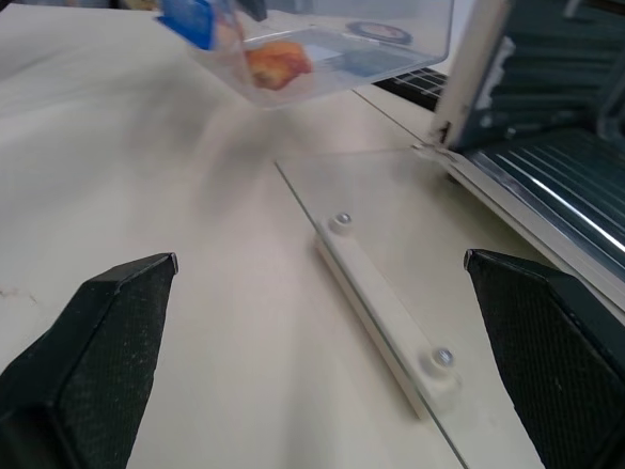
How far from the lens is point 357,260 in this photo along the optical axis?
24.5 cm

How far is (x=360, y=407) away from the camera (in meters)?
0.197

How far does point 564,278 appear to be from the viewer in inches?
2.93

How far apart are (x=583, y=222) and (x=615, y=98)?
0.192m

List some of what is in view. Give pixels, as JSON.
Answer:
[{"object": "wire rack", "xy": [567, 177]}]

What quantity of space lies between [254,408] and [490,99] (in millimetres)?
290

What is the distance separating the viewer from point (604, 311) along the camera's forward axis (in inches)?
2.65

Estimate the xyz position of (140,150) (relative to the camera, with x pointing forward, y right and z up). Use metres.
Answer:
(0.346, -0.143, 0.070)

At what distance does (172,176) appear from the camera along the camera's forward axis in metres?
0.322

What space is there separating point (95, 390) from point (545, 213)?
30.8cm

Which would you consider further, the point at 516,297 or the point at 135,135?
the point at 135,135

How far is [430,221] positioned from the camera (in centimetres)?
32.0

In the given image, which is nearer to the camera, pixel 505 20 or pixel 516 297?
pixel 516 297

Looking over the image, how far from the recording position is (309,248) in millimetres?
277

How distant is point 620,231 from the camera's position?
289 mm

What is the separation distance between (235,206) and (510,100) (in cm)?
23.9

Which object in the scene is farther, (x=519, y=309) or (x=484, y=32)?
(x=484, y=32)

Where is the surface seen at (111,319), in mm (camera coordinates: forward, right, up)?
(68, -33, -14)
